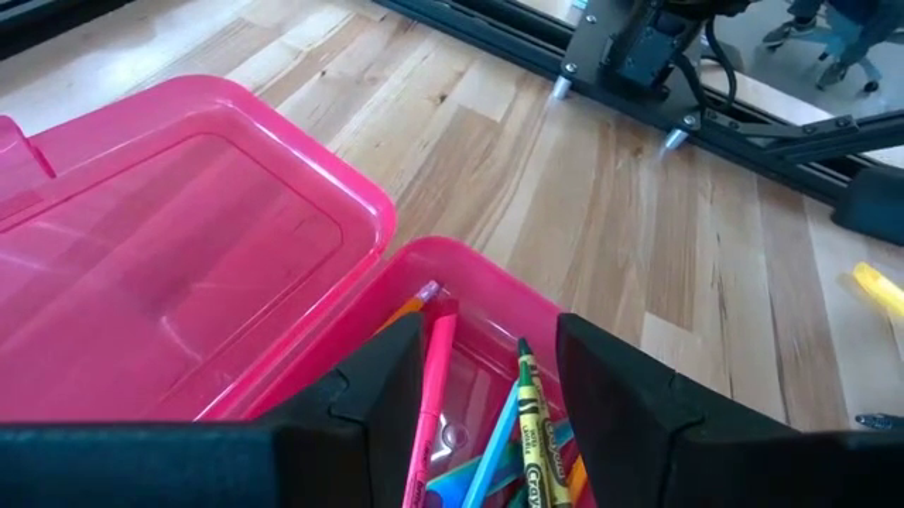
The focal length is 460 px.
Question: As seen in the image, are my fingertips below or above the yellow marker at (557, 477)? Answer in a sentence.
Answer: The fingertips appear above the yellow marker at (557, 477) in the image.

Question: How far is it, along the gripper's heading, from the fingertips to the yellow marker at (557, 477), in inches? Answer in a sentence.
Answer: Measured along the approach axis, the fingertips are short of the yellow marker at (557, 477) by 2.1 inches.

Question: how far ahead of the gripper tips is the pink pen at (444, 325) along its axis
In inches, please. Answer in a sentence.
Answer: Along the gripper's pointing direction, the pink pen at (444, 325) lies ahead of the fingertips by 4.1 inches.

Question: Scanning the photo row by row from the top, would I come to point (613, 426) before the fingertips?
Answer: No.

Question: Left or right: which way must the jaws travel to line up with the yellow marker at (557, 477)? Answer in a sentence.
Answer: To line up with the yellow marker at (557, 477), the gripper must shift right.

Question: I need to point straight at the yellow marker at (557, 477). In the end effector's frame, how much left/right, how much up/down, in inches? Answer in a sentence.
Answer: In the end effector's frame, pointing the fingers straight at the yellow marker at (557, 477) calls for a shift of 1.3 inches to the right and 3.8 inches down.

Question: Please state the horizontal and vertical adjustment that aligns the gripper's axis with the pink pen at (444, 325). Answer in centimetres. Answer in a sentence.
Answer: The in-plane displacement from the gripper axis to the pink pen at (444, 325) amounts to 1.6 centimetres to the left and 5.3 centimetres down.

